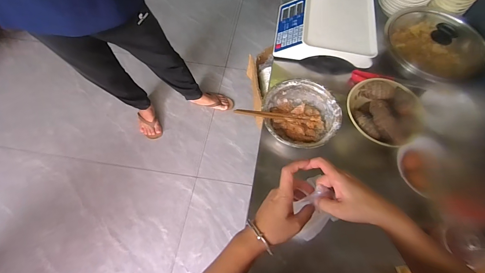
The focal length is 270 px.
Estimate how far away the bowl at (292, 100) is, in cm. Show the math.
Edge pixels: (262, 109), (341, 110)
Physical span ≈ 21.5 cm
Span in pixels = √((341 - 262)² + (110 - 109)²) = 79 px
Distance = focal length × physical span / span in pixels = 270 × 21.5 / 79 = 73.5 cm
